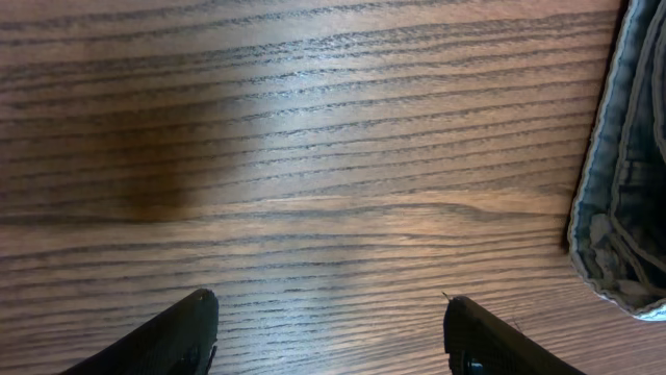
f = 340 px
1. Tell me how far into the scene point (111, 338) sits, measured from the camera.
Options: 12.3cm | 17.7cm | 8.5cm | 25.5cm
12.3cm
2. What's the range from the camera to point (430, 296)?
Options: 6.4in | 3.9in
6.4in
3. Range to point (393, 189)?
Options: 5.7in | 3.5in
5.7in
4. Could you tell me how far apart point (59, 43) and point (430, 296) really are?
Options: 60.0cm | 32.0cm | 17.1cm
17.1cm
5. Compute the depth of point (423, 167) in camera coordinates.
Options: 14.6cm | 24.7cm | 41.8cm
14.6cm
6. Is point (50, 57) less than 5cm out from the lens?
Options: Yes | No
No
